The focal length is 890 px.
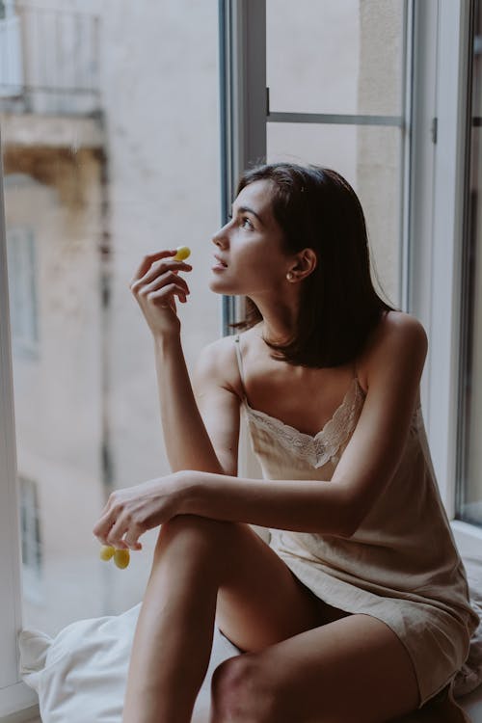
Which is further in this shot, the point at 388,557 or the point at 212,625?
the point at 388,557

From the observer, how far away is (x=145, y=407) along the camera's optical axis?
6.30ft

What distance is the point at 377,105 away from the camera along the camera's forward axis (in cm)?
229

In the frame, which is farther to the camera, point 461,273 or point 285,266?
point 461,273

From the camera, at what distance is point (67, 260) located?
69.2 inches

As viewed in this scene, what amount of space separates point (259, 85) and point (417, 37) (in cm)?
61

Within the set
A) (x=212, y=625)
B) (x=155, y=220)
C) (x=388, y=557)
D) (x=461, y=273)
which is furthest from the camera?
(x=461, y=273)

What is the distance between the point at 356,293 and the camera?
1.53 metres

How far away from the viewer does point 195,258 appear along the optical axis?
198 cm

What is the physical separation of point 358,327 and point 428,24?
1.17 meters

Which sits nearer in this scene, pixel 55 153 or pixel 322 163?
pixel 55 153

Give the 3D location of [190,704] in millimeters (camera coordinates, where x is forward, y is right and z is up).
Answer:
(1242, -71, -479)

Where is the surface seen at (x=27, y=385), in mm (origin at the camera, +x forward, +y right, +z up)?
(1731, -416, -46)

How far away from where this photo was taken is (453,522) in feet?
7.99

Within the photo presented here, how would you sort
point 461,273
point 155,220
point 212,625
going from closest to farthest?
point 212,625, point 155,220, point 461,273

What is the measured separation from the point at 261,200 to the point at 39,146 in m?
0.47

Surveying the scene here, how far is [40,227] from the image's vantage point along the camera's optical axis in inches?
67.2

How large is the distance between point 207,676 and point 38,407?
23.9 inches

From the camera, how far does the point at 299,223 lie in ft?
4.86

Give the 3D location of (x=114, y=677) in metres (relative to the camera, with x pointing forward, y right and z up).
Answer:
(1.61, -0.23, -0.57)

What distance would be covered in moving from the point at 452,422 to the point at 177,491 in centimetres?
128

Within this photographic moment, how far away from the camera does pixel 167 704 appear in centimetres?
122

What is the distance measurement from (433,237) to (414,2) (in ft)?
2.00
